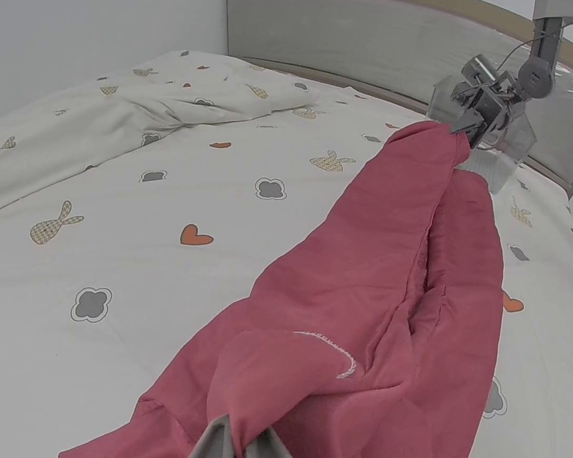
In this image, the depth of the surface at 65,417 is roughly 14.0 cm.
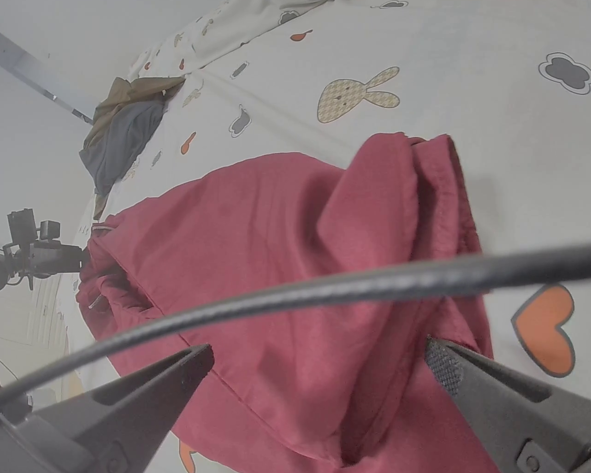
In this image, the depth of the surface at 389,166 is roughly 8.6 cm.
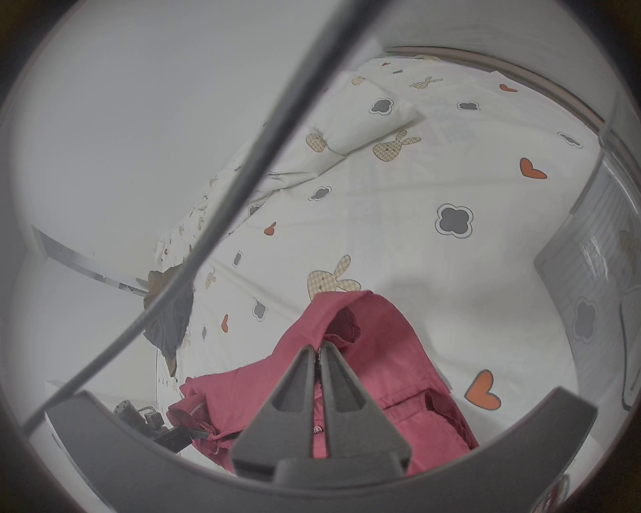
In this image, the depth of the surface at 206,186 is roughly 86.3 cm.
